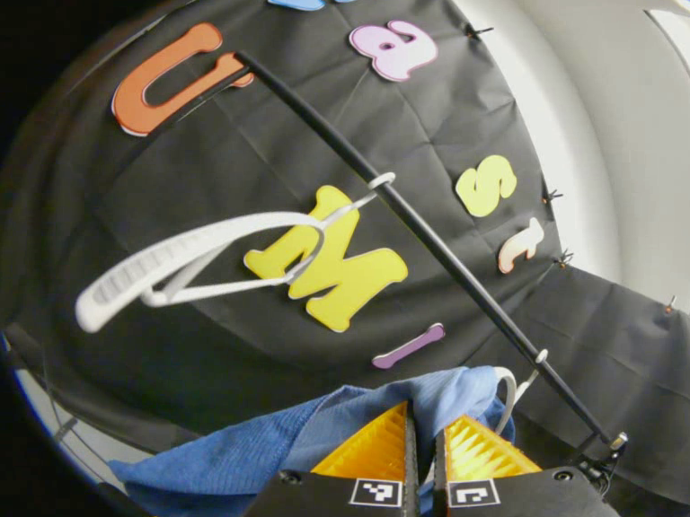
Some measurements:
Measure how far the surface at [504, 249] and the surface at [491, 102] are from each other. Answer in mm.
547
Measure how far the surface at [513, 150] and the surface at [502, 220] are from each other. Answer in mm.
269
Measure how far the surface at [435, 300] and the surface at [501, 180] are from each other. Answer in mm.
473
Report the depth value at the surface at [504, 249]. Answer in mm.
840
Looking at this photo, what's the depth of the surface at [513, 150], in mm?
730
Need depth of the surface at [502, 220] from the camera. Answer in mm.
816
